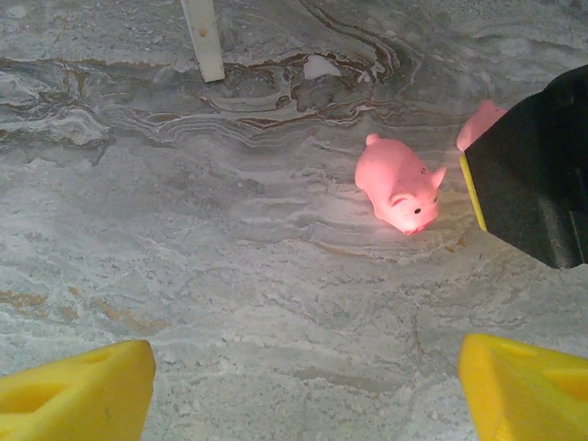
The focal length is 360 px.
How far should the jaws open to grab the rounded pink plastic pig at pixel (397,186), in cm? Approximately 4.3cm.
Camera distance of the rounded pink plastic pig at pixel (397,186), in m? The depth is 0.162m.
